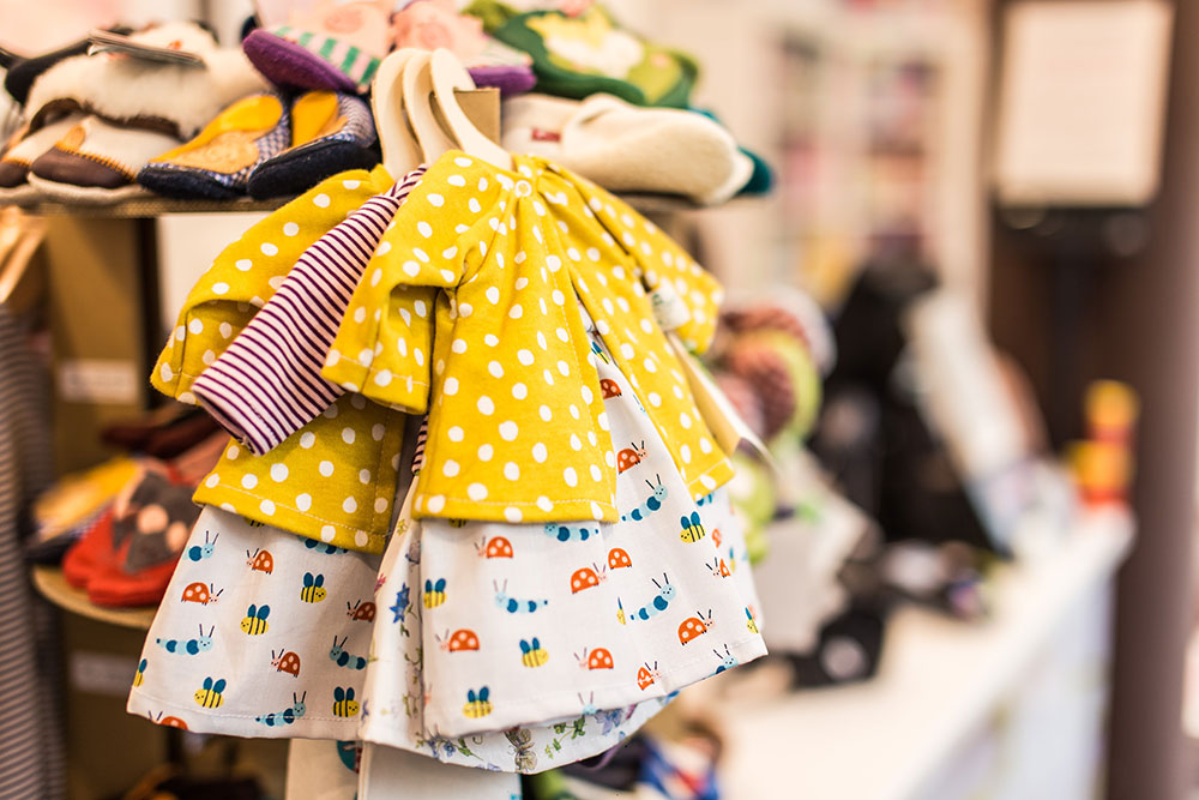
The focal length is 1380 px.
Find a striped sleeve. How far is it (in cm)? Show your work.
Position in the image: (297, 335)
Endpoints: (233, 433), (422, 167)
Size in the image = sqrt((422 - 233)^2 + (433 - 167)^2) = 326 px
True size ≈ 16.1 cm
Depth = focal length * true size / size in the image = 1380 * 16.1 / 326 = 68.2 cm
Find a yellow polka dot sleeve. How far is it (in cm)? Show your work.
Position in the image: (413, 283)
Endpoints: (362, 391), (473, 158)
Size in the image = sqrt((473 - 362)^2 + (391 - 158)^2) = 258 px
True size ≈ 12.6 cm
Depth = focal length * true size / size in the image = 1380 * 12.6 / 258 = 67.4 cm
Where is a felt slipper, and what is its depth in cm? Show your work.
Position in the image: (148, 85)
Endpoints: (30, 95), (260, 76)
Size in the image = sqrt((260 - 30)^2 + (95 - 76)^2) = 231 px
True size ≈ 13.9 cm
Depth = focal length * true size / size in the image = 1380 * 13.9 / 231 = 83.0 cm
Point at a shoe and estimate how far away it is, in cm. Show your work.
Position in the image: (223, 151)
Endpoints: (151, 191), (289, 112)
Size in the image = sqrt((289 - 151)^2 + (191 - 112)^2) = 159 px
True size ≈ 9.0 cm
Depth = focal length * true size / size in the image = 1380 * 9.0 / 159 = 78.1 cm
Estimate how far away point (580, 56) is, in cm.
88.6
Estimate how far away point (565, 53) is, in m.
0.879
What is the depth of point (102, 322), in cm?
96.7
